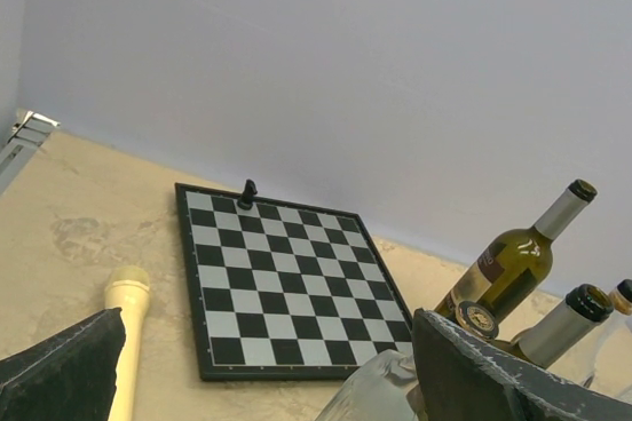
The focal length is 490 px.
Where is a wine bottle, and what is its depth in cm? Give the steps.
Pixel: (510, 268)
Edge pixels: (499, 236), (544, 277)
Span in the image = sqrt((544 - 499)^2 + (277 - 236)^2) = 61 px
Physical span ≈ 6.9 cm
Distance from the camera = focal length * physical span / span in the image = 490 * 6.9 / 61 = 55.4 cm
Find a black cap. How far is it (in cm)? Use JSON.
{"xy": [631, 291], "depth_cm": 47.7}
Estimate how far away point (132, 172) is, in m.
0.714
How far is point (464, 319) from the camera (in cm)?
28.9
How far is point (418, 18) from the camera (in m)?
0.660
